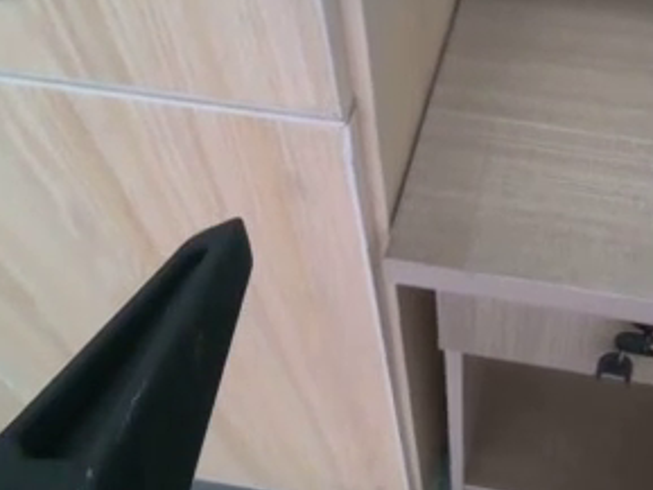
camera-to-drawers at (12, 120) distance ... 448mm
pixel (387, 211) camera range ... 448mm
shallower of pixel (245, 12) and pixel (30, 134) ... pixel (245, 12)
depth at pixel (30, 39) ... 387mm
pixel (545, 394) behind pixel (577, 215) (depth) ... 522mm
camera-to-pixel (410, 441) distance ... 756mm
